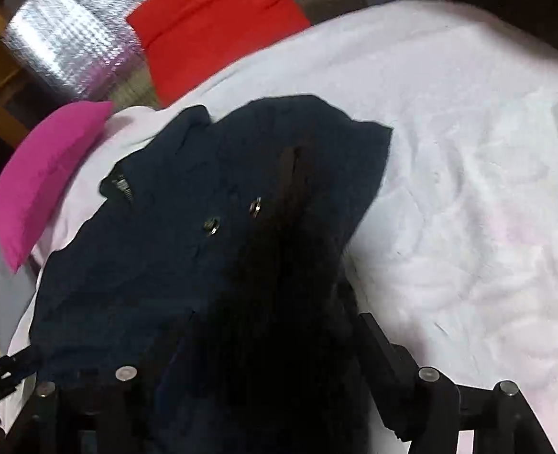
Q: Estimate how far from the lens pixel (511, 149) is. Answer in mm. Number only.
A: 149
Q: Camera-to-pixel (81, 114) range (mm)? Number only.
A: 443
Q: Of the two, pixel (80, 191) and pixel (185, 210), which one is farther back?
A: pixel (80, 191)
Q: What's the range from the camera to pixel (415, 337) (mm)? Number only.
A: 133
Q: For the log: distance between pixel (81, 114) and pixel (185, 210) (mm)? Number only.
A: 419
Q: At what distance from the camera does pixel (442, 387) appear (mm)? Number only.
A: 65
